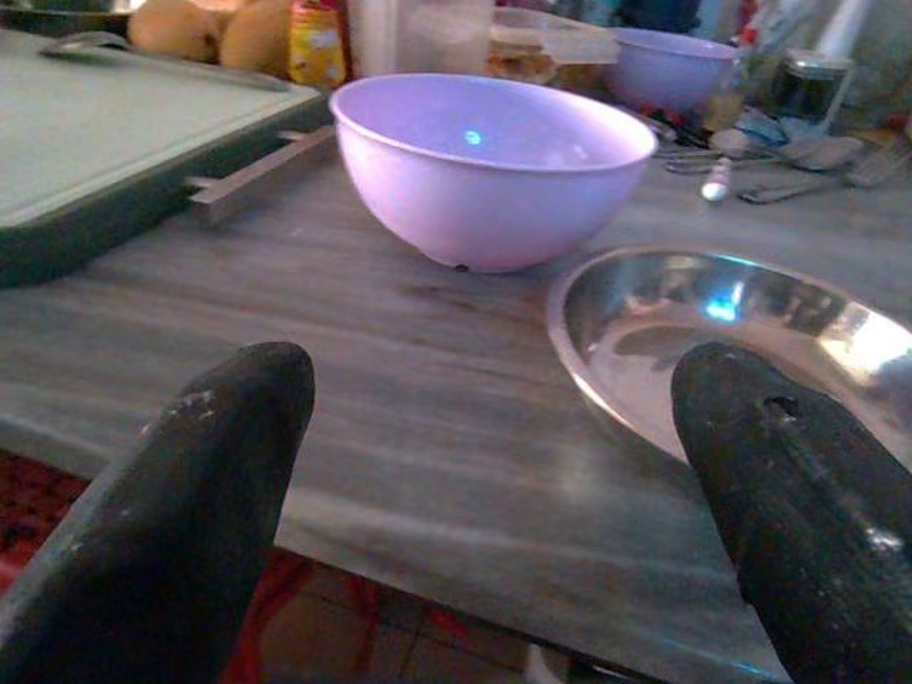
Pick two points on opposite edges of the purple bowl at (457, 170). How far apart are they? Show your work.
Actual size ~ 11.2 cm
Edges: (342, 151), (625, 198)
Size in the image = sqrt((625 - 342)**2 + (198 - 151)**2) = 287 px
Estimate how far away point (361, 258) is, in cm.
25.9
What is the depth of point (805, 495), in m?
0.065
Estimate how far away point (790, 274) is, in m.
0.231
